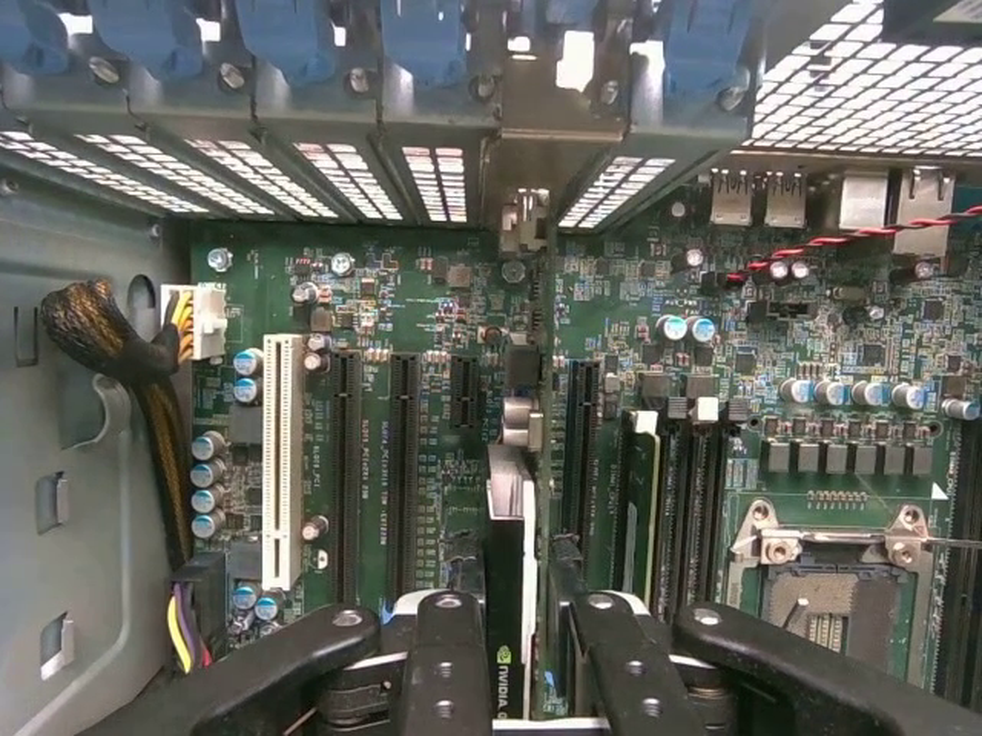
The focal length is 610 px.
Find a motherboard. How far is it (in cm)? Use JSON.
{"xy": [741, 443], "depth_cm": 21.5}
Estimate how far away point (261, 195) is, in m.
0.16
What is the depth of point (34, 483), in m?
0.15
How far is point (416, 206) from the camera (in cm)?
17.1
